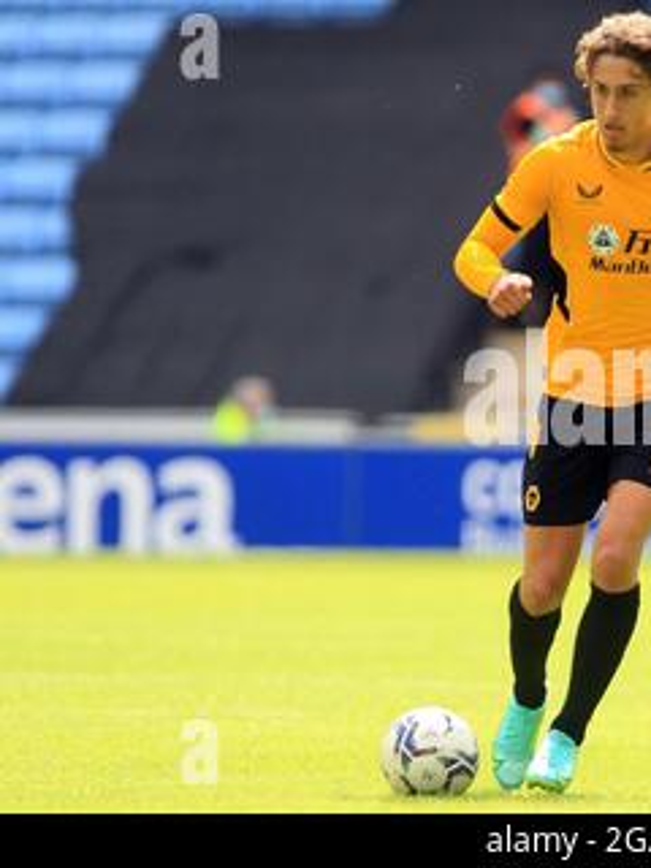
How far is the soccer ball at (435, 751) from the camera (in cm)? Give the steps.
Edge pixels: (380, 751), (479, 751)
Real size: about 28.4 cm
Size in pixels = 479 - 380 = 99 px
Focal length: about 3260 px
Distance = focal length * real size / size in pixels = 3260 * 28.4 / 99 = 935.2 cm
